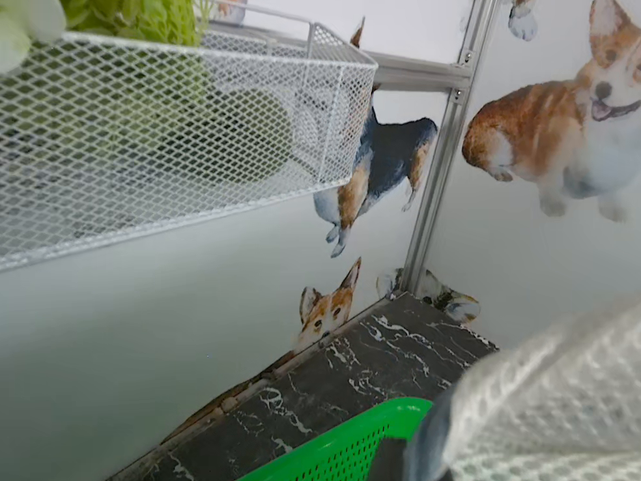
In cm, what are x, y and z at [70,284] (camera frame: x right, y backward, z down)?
(-19.8, -41.6, 3.2)

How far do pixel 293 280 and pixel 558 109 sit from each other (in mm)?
508

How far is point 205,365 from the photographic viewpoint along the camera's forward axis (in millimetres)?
584

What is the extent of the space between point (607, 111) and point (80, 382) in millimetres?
759

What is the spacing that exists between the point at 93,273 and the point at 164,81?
0.792 feet

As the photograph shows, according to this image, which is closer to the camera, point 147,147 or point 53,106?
point 53,106

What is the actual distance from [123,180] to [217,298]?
0.303 m

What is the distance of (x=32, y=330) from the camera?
0.409m

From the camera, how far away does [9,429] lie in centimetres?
43.2

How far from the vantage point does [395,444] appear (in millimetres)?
94

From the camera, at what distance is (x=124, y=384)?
1.655 ft

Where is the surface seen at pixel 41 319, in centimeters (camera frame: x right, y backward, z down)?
(-21.5, -41.1, 5.8)

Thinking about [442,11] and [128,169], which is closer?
[128,169]

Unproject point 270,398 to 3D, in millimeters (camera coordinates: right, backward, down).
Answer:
(-60, -630, 198)

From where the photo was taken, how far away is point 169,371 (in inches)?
21.38

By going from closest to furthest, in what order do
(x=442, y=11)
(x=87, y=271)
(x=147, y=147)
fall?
(x=147, y=147)
(x=87, y=271)
(x=442, y=11)

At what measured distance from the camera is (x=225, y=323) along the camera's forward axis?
0.580 m

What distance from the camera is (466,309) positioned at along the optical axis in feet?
2.887

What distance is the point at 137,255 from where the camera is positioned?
451 millimetres

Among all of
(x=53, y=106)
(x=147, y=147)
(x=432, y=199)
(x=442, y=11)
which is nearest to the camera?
(x=53, y=106)

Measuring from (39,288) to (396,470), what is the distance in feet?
1.265

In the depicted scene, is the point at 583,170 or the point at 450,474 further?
the point at 583,170

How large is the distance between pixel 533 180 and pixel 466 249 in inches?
7.61
